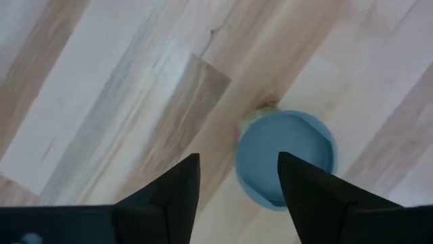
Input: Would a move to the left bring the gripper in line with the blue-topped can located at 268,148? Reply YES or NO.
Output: NO
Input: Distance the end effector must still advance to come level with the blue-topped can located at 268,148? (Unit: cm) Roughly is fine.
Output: 3
